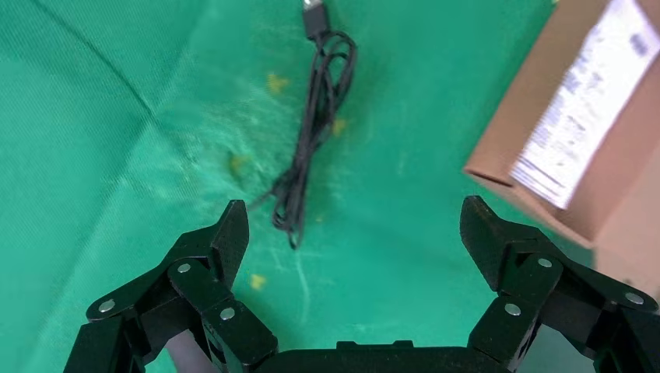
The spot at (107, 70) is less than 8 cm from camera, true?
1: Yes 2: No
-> 2
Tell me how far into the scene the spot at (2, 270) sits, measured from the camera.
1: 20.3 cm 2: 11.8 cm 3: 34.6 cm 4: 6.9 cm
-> 1
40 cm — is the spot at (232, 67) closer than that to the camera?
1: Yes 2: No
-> 1
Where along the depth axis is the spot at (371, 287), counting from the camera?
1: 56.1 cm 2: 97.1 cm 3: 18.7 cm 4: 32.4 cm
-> 4
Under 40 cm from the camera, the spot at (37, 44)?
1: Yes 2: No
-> 1
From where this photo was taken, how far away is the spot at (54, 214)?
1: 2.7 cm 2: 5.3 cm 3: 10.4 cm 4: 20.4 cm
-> 4
